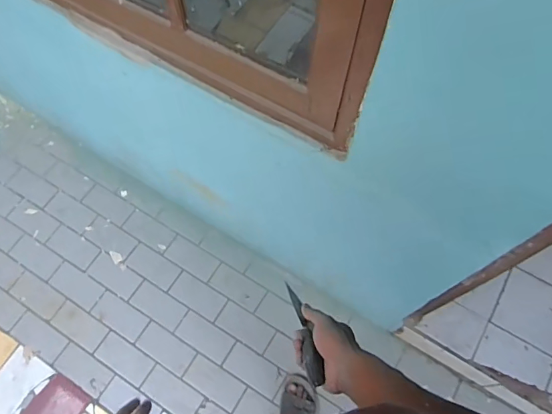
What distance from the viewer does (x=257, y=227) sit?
1539mm

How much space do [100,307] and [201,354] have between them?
1.275 feet

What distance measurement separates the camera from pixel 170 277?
162.1 centimetres

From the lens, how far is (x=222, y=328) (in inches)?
60.87

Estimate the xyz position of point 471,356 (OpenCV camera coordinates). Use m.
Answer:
(0.575, 0.443, 1.385)

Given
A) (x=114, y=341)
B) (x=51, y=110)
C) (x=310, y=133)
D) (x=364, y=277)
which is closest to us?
(x=310, y=133)

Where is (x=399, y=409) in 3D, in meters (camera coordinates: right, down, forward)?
(0.148, 0.244, 0.560)

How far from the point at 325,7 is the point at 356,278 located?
909mm

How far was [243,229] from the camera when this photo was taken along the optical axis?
1.591m

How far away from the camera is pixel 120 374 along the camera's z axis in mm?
1484

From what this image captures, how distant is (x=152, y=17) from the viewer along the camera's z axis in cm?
87.3

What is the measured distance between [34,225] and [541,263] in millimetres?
1761

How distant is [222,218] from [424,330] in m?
0.748

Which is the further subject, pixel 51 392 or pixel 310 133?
pixel 51 392

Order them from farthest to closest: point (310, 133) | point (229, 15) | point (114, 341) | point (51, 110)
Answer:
1. point (229, 15)
2. point (51, 110)
3. point (114, 341)
4. point (310, 133)

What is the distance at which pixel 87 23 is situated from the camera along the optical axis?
1027 mm

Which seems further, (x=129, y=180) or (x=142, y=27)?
(x=129, y=180)

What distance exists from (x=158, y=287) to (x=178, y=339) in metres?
0.196

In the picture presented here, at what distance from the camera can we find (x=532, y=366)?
1.369 metres

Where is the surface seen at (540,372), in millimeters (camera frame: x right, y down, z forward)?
(763, 479, 1363)

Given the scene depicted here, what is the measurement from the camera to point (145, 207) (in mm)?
1719

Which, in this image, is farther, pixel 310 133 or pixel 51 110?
pixel 51 110

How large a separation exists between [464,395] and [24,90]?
1.896 metres
